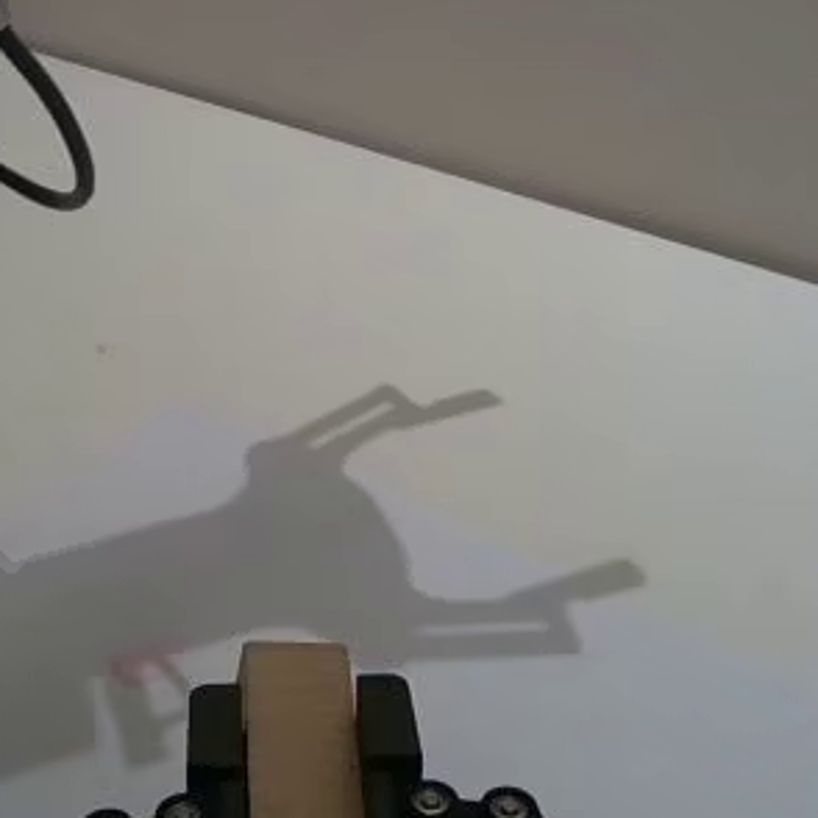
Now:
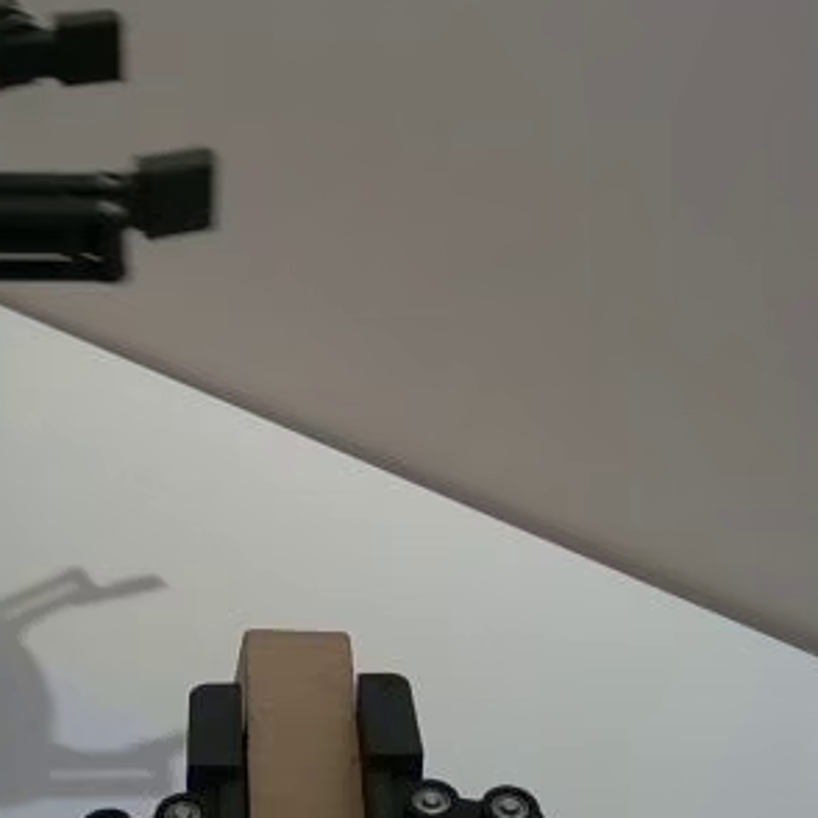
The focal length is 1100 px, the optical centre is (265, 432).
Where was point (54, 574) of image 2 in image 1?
[364, 394]
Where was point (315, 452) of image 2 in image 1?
[643, 240]
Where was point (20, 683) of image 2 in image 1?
[353, 522]
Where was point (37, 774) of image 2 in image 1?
[402, 630]
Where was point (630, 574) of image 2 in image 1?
out of view
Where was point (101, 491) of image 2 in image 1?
[394, 298]
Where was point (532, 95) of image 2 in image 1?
out of view
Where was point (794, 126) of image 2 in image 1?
out of view
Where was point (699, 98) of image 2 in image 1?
out of view
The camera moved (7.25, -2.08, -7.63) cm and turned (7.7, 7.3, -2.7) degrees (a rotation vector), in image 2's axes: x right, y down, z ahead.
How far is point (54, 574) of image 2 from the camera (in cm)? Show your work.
Match in image 1: (364, 394)
Lens distortion: small
With the camera's turn undone = (364, 394) rotated by (-7.7, -7.3, 2.7) degrees = (222, 544)
Shift in x = 222 - 54 = 168 px
Pixels from centre = 222 - 265 = -43 px
Depth = (focal length · move right - pixels from centre · move ahead) / shift = (1100 · 7.25 - (-43) · (-7.63)) / 168 = (7975 - 328.09) / 168 = 7646.91 / 168 = 45.5 cm
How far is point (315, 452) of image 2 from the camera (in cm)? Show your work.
Match in image 1: (643, 240)
Lens distortion: small
With the camera's turn undone = (643, 240) rotated by (-7.7, -7.3, 2.7) degrees = (493, 408)
Shift in x = 493 - 315 = 178 px
Pixels from centre = 493 - 265 = 228 px
Depth = (focal length · move right - pixels from centre · move ahead) / shift = (1100 · 7.25 - 228 · (-7.63)) / 178 = (7975 - (-1739.64)) / 178 = 9714.64 / 178 = 54.6 cm
